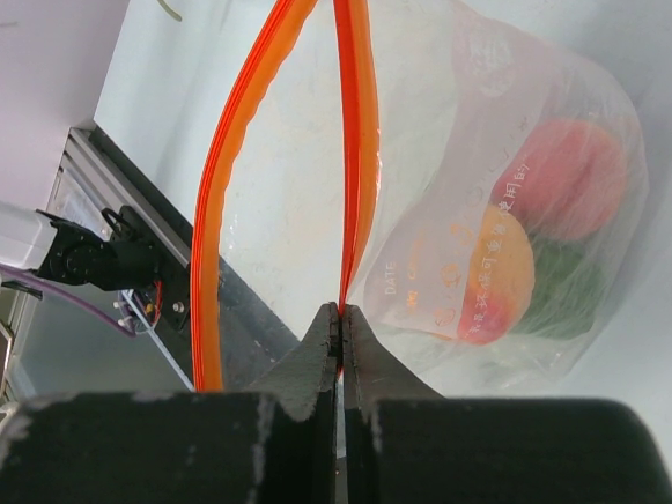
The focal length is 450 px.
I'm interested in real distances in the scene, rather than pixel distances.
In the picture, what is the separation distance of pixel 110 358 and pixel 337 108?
52.1 centimetres

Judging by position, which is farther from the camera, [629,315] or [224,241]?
[224,241]

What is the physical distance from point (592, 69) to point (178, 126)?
0.472 meters

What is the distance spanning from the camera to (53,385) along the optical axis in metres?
0.805

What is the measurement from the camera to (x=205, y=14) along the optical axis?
1.819ft

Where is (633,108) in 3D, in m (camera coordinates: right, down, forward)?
(0.201, -0.097, 0.300)

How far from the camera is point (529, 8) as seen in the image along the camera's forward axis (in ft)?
1.113

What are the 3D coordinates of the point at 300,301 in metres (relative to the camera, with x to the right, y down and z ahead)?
(-0.037, 0.051, 0.473)

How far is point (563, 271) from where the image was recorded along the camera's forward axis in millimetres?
289

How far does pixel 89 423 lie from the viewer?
3.4 cm

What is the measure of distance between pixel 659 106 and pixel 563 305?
0.476ft

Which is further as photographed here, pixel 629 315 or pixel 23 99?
pixel 23 99

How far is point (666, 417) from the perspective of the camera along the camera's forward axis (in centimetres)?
29.0

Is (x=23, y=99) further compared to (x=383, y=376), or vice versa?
(x=23, y=99)

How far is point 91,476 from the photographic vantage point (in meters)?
0.031

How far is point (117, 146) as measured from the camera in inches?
26.73

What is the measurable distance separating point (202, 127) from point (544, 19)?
0.390 meters
